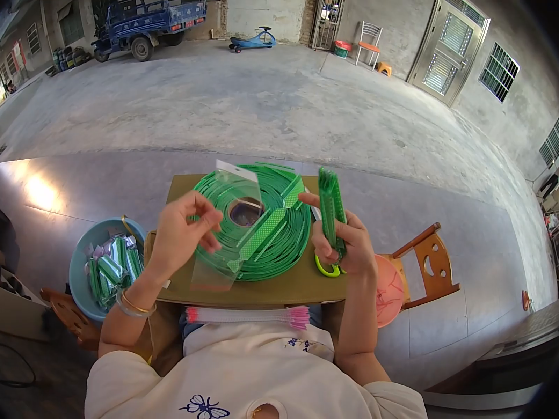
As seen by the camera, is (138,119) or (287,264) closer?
(287,264)

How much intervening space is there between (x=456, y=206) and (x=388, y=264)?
1359 millimetres

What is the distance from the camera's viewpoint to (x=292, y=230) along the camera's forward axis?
0.456m

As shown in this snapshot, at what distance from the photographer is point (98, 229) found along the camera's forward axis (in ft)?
1.769

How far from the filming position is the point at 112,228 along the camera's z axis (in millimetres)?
566

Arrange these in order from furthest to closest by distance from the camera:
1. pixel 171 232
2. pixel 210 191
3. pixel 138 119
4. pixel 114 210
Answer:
pixel 138 119 > pixel 114 210 > pixel 210 191 > pixel 171 232

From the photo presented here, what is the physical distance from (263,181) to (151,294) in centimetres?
36.6

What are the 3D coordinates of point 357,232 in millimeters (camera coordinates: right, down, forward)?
(102, 30, 266)

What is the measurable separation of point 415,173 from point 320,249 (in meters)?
1.669

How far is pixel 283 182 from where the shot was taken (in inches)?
20.83

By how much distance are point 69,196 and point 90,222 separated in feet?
1.481

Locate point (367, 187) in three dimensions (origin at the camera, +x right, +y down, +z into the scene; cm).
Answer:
(59.3, -14.5, 134.9)

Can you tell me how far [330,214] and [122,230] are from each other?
0.678 m

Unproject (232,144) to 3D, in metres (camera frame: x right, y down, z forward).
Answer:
(-0.310, -0.441, 1.371)

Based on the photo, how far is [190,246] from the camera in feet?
0.778

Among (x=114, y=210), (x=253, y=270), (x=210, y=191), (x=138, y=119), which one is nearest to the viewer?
(x=253, y=270)

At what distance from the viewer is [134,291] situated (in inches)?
8.51

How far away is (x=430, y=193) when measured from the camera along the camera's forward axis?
4.617ft

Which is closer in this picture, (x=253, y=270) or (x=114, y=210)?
(x=253, y=270)

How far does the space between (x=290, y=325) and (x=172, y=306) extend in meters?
0.286

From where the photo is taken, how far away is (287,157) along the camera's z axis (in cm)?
134.9

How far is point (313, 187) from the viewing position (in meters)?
0.965
